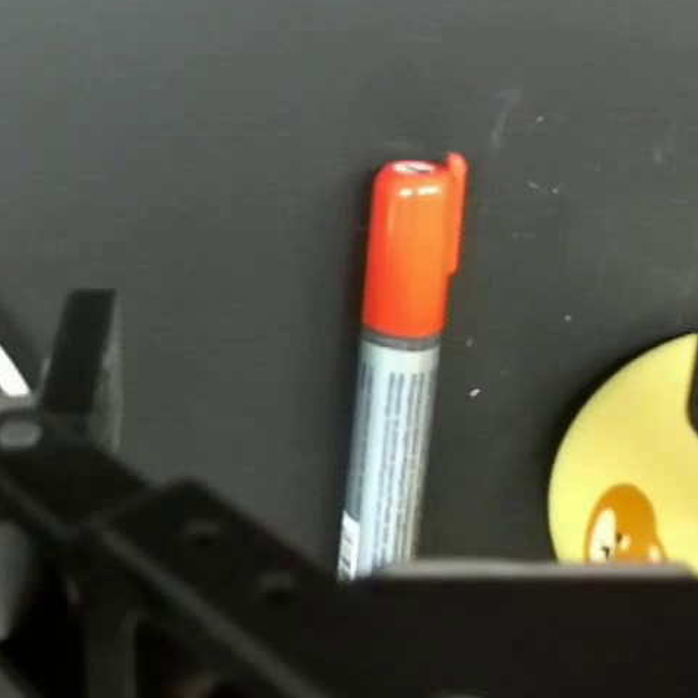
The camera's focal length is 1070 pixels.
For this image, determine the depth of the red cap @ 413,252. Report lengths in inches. That's 9.2 inches.
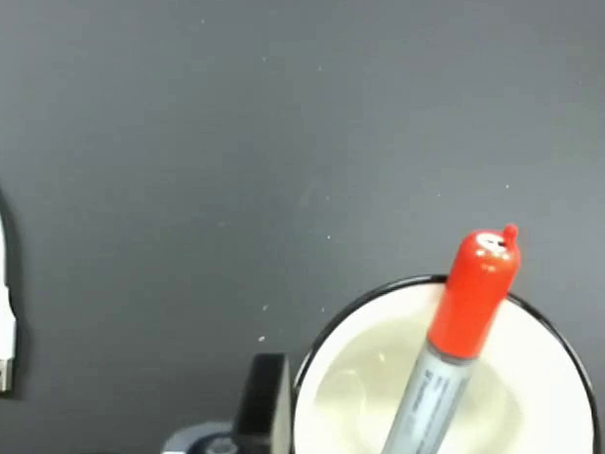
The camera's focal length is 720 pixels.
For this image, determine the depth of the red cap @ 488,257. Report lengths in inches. That's 7.0 inches.
